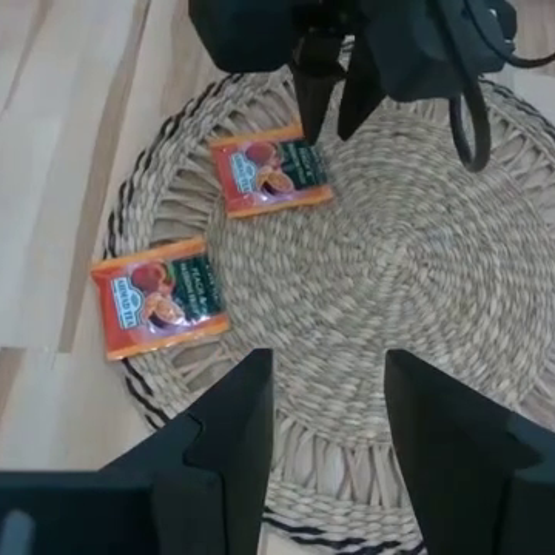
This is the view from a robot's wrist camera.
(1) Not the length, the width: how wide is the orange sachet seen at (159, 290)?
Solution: 7.2 cm
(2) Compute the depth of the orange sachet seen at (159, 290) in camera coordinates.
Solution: 31.7 cm
